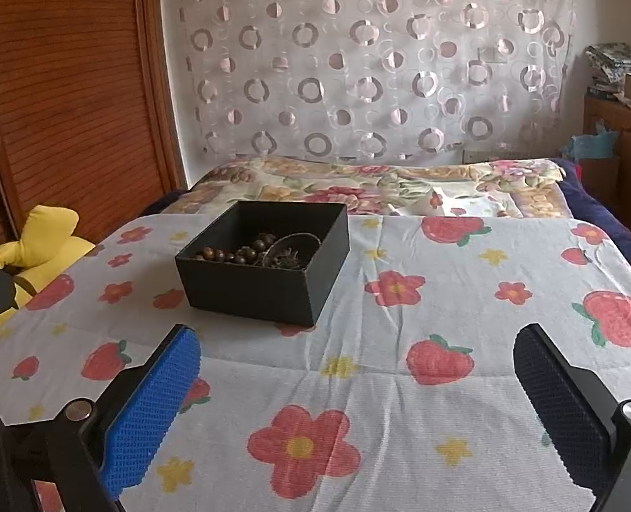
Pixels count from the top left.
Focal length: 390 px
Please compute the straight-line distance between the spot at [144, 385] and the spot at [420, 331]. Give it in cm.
About 25.2 cm
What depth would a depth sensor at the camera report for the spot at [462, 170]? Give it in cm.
About 131.1 cm
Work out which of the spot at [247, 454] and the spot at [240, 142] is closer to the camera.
The spot at [247, 454]
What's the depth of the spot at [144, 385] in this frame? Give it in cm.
About 7.9 cm
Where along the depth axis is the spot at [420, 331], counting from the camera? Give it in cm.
About 29.8 cm
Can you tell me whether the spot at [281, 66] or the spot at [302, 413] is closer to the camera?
The spot at [302, 413]
